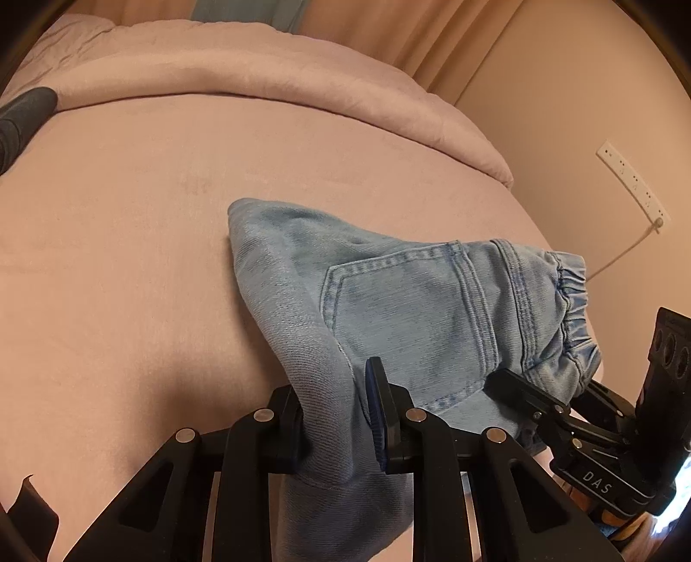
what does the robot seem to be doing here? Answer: it looks like two grippers are handling a piece of clothing over a bed, maybe to fold it or lay it out.
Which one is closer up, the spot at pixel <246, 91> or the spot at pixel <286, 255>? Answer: the spot at pixel <286, 255>
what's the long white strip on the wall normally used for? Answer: it's a power strip, used for plugging in electrical devices.
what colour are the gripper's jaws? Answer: the jaws are black.
